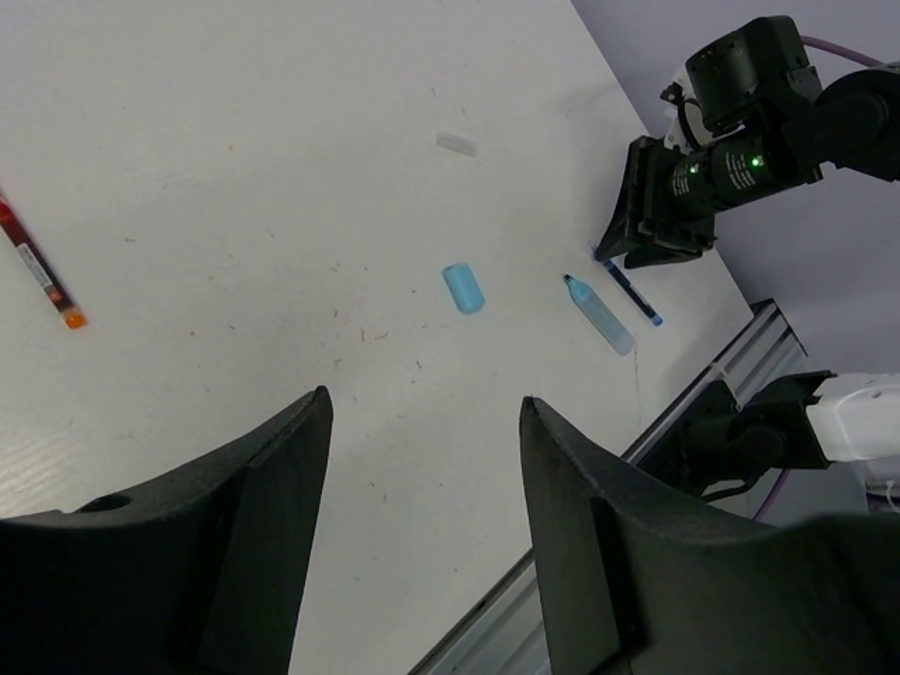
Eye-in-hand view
If the goal is to get the red pen located at column 51, row 291 farther from the photo's vertical midline, should I tap its right or left side?
A) left
B) right
B)
If every pixel's x were replaced by width minus x, which side would the red pen located at column 51, row 291 land on, left or right?
A) right
B) left
A)
If the gripper traveled in a straight line from the camera to each object, which trip would be longer, the red pen located at column 51, row 291 or the light blue marker located at column 582, row 294?
A) the light blue marker
B) the red pen
A)
